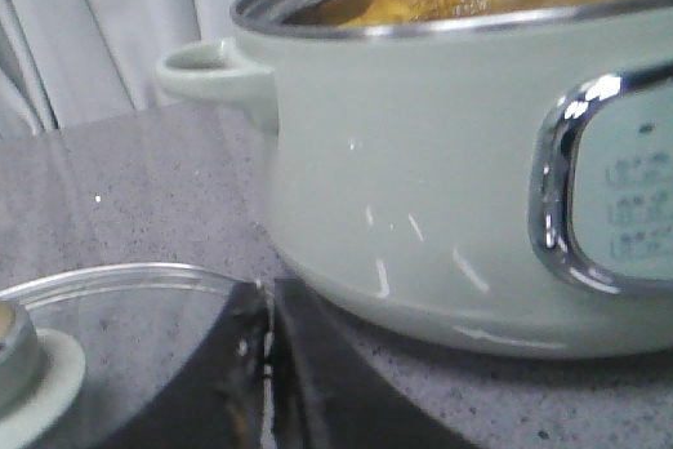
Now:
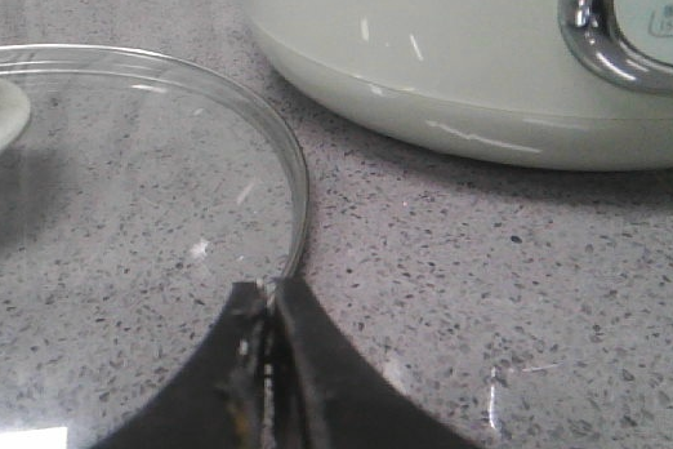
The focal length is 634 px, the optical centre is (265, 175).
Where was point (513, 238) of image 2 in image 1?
[540, 433]
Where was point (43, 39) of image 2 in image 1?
[89, 256]
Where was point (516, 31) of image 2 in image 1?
[498, 253]
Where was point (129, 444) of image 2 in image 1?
on the gripper
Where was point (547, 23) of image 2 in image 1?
[523, 246]
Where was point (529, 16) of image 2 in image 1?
[506, 241]
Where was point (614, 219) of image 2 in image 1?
[633, 402]
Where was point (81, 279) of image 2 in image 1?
out of view
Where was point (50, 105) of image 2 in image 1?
[101, 328]
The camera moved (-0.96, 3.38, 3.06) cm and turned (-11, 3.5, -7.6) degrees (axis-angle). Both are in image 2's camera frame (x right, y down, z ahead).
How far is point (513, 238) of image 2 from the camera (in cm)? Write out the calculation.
Match in image 1: (540, 433)
Lens distortion: small
Corrected for the turn = (540, 433) rotated by (11, -3.5, 7.6) degrees = (455, 324)
Shift in y = 324 - 238 = 86 px
Pixels from centre = 324 - 175 = 149 px
Depth = (focal length * move down - pixels from centre * move ahead) / shift = (634 * 3.38 - 149 * 3.06) / 86 = (2142.92 - 455.94) / 86 = 1686.98 / 86 = 19.6 cm
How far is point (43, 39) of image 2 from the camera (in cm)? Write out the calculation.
Match in image 1: (89, 256)
Lens distortion: small
Corrected for the turn = (89, 256) rotated by (11, -3.5, 7.6) degrees = (46, 107)
Shift in y = 107 - 39 = 68 px
Pixels from centre = 107 - 175 = -68 px
Depth = (focal length * move down - pixels from centre * move ahead) / shift = (634 * 3.38 - (-68) * 3.06) / 68 = (2142.92 - (-208.08)) / 68 = 2351 / 68 = 34.6 cm
